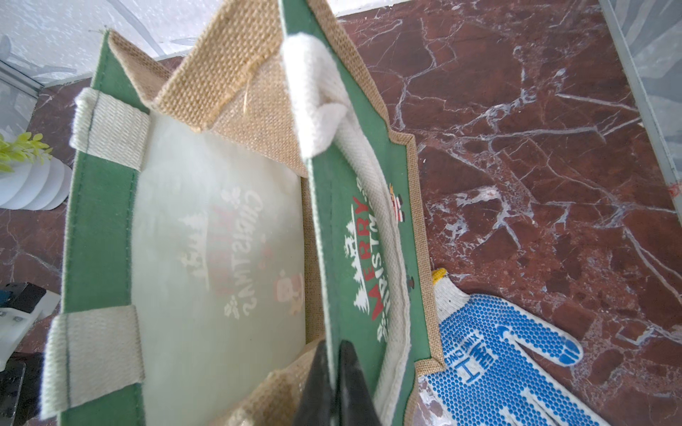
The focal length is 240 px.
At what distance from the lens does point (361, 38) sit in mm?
407

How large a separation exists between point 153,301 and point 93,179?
8.1 cm

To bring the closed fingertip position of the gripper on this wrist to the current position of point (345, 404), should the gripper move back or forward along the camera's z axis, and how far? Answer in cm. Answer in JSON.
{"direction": "back", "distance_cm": 3.1}

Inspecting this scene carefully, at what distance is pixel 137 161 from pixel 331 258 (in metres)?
0.16

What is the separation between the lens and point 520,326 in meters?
0.26

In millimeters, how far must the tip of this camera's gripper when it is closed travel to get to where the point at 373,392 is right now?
39

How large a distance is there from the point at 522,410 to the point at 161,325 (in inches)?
13.20

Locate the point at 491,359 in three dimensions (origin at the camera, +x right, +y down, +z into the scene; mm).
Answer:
(169, 144, 254)

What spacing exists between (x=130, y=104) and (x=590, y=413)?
1.507ft

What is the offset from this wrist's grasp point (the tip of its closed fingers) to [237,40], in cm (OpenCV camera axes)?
(-3.9, -11.6, 0.1)

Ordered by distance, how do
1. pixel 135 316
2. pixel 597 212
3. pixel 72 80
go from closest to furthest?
pixel 135 316, pixel 597 212, pixel 72 80

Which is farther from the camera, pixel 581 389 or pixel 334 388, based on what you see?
pixel 581 389

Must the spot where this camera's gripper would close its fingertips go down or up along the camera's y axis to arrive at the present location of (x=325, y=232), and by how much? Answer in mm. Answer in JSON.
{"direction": "up", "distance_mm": 45}

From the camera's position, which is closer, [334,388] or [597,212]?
[334,388]

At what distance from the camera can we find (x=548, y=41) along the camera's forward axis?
0.34m

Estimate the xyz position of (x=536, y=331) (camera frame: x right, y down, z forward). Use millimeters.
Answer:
(217, 116, 253)

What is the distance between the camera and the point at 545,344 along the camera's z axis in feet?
0.82

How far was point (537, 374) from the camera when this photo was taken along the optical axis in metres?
0.24

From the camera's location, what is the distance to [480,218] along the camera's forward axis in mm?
297

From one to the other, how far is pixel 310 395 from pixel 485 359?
0.892 ft

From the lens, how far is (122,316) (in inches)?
5.74

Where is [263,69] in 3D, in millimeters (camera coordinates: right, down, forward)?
(-31, -61, 108)

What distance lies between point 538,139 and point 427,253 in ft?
0.67

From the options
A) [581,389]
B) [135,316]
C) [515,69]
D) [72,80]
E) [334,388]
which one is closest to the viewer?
[334,388]

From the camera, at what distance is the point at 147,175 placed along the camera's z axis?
0.555 feet

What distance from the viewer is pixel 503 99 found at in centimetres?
32.9
